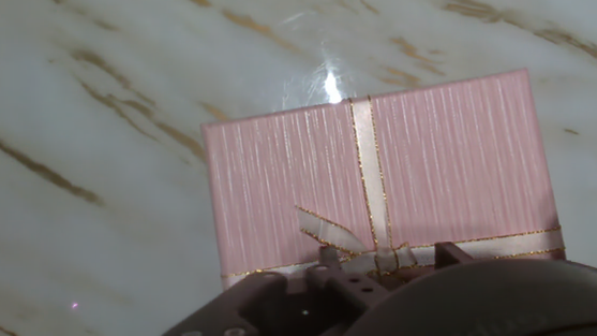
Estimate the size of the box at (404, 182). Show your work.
Physical span ≈ 14.7 cm
Opposite edges: (214, 208), (545, 163)
Apparent span = sqrt((545 - 214)^2 + (208 - 163)^2) = 334 px
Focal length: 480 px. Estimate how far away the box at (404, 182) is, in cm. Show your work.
Depth = focal length * physical span / apparent span = 480 * 14.7 / 334 = 21.1 cm
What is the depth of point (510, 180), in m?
0.214
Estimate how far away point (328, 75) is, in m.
0.296
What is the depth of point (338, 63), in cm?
29.7
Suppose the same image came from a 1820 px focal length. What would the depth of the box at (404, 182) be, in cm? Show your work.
Depth = focal length * physical span / apparent span = 1820 * 14.7 / 334 = 80.1 cm
